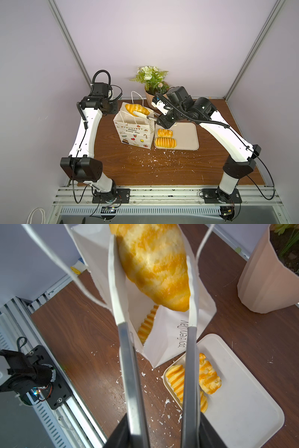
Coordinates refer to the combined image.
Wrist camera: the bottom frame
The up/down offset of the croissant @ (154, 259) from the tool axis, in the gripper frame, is ten centimetres up.
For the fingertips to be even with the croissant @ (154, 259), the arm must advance seven centimetres.
